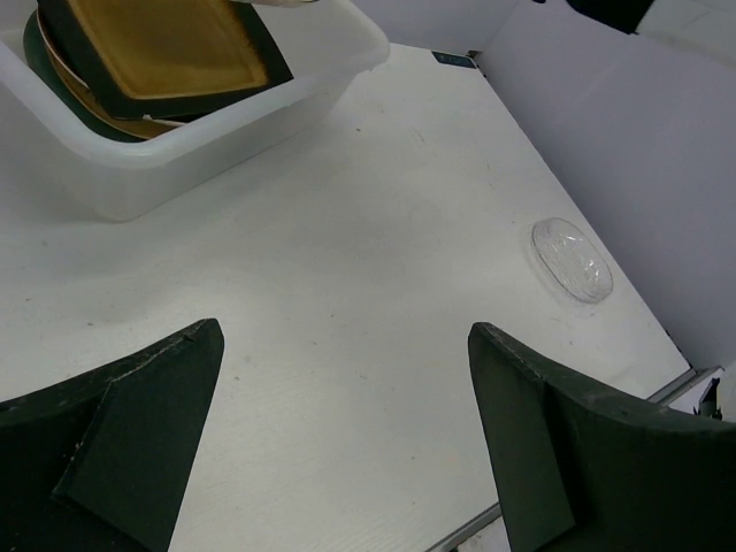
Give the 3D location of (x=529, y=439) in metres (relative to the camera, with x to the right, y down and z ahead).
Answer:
(0.036, 0.034, 0.096)

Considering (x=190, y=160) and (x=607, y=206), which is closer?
(x=190, y=160)

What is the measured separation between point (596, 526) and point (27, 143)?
0.480m

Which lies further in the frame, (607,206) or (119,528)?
(607,206)

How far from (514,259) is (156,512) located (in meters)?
0.590

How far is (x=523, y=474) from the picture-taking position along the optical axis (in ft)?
0.328

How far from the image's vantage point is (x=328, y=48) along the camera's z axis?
21.67 inches

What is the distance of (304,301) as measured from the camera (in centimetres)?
44.5

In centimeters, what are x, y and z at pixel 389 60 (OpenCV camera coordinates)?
(5.0, -37.0, 75.5)

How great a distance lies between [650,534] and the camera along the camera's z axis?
6.1 centimetres

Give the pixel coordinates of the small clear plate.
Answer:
[572,260]

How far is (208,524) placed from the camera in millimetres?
318

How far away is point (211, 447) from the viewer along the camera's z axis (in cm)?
34.3

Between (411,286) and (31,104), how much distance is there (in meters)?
0.375

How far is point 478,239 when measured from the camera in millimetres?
614

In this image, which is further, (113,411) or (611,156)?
(611,156)

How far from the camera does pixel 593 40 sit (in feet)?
2.545

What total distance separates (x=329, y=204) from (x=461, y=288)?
0.621 ft
